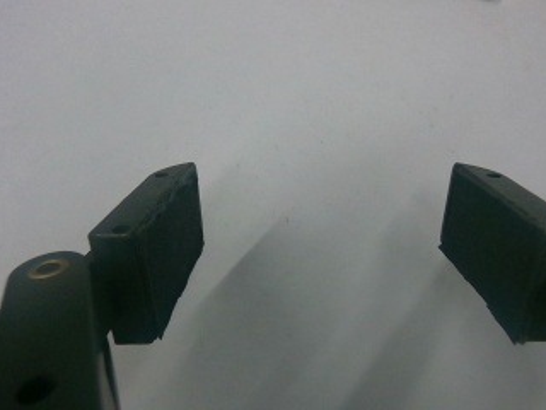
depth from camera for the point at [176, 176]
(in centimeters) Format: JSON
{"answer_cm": 9.5}

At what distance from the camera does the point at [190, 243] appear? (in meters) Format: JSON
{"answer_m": 0.099}

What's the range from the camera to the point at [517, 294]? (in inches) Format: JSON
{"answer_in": 2.8}

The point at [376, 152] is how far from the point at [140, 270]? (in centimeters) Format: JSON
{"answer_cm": 8.7}

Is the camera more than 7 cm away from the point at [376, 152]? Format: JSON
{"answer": true}

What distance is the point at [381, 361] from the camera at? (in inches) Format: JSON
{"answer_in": 3.8}

